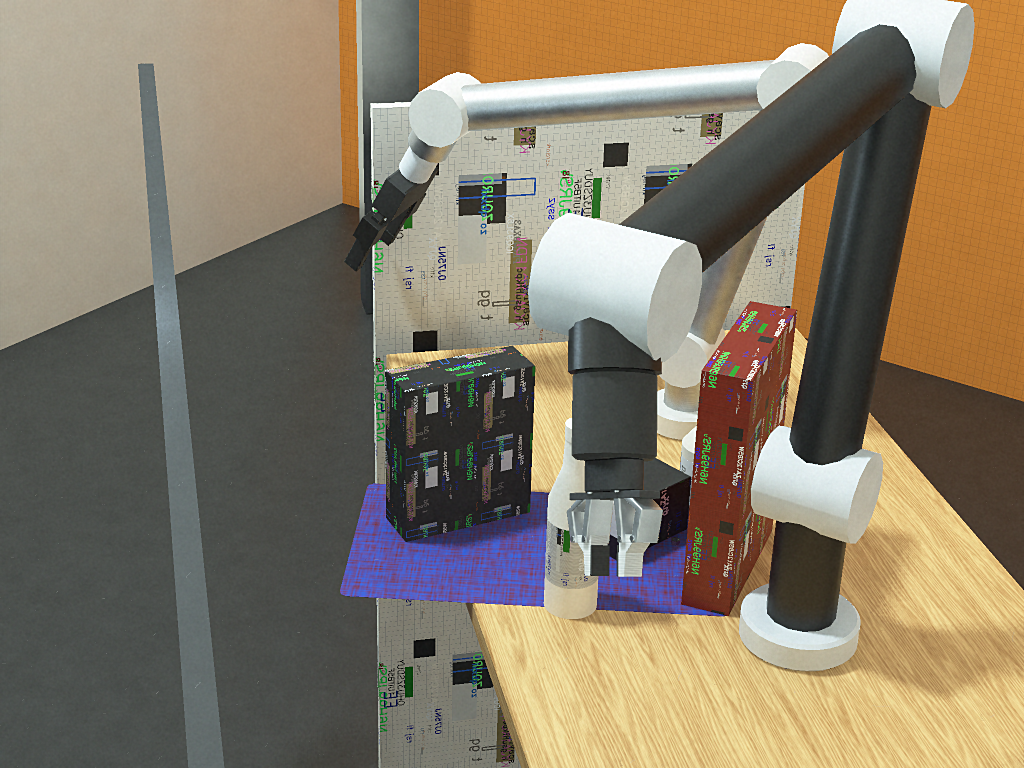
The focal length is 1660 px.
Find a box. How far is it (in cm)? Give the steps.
Position in the image: (458, 441)
Endpoints: (459, 356), (461, 528)
Apparent size = √((461 − 459)² + (528 − 356)²) = 172 px
Real size ≈ 21.2 cm
Depth = focal length × real size ÷ apparent size = 1660 × 21.2 ÷ 172 = 204.6 cm
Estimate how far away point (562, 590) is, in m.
1.835
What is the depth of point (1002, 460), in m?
3.955
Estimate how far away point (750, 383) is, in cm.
173.1
